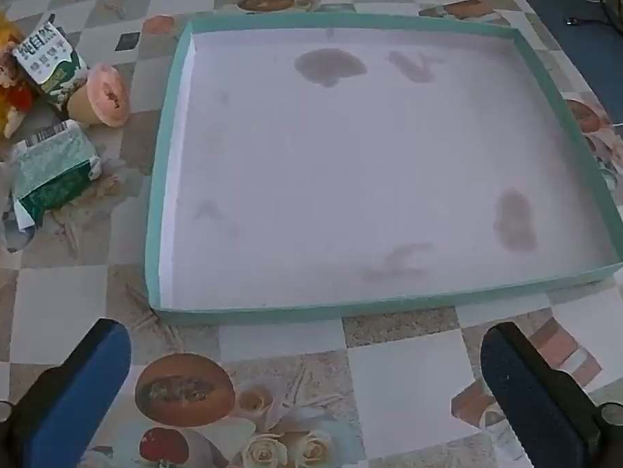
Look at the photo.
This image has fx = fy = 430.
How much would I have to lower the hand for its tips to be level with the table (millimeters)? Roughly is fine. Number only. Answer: 93
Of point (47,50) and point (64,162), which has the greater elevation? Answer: point (47,50)
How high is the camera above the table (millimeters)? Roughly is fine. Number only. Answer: 222
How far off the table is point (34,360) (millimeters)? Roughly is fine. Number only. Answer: 0
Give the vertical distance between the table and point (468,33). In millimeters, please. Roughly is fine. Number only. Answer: 17
